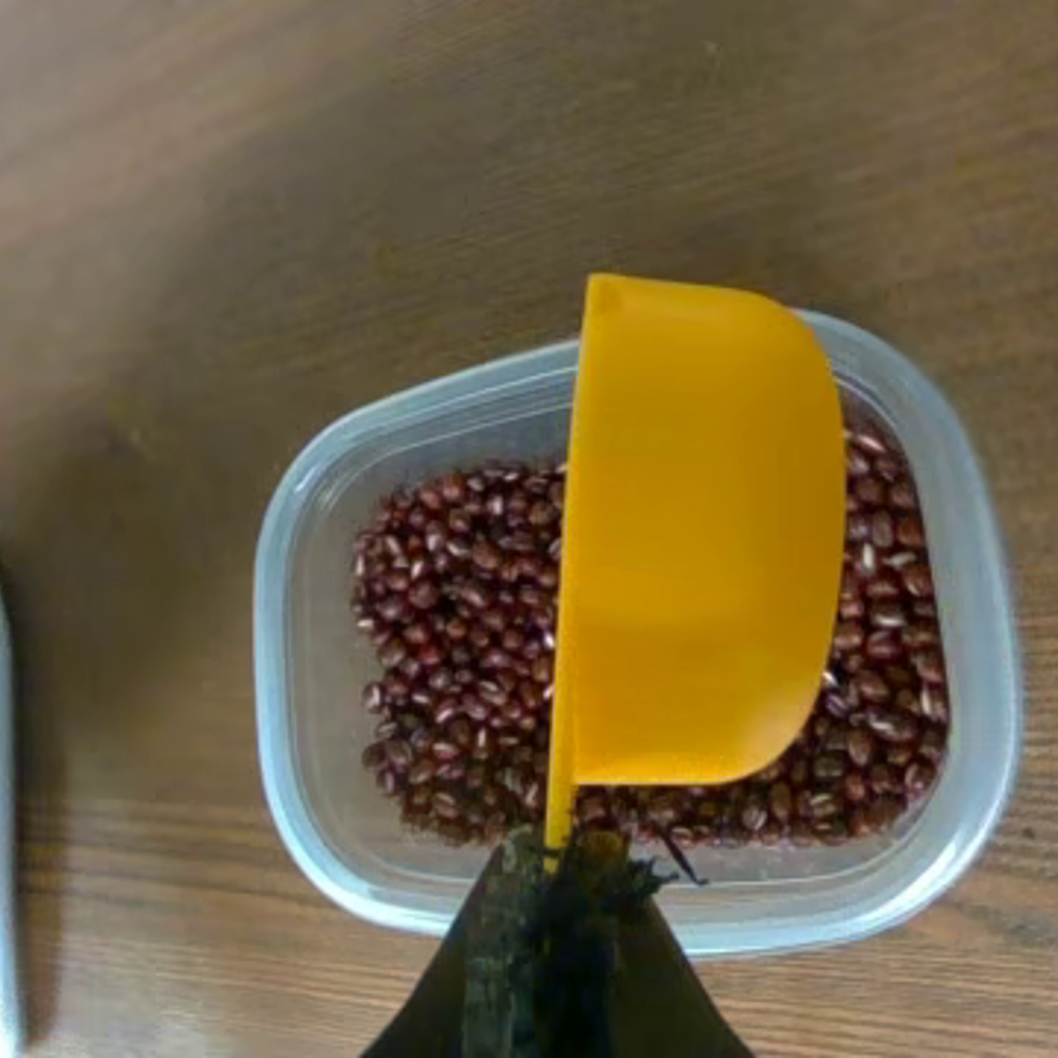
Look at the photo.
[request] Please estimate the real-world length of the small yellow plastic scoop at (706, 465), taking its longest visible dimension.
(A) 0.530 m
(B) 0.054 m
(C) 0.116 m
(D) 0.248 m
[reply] (B)
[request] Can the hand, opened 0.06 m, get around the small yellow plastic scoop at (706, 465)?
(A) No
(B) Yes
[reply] (B)
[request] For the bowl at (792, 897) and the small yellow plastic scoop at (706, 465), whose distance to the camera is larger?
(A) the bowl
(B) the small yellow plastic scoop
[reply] (A)
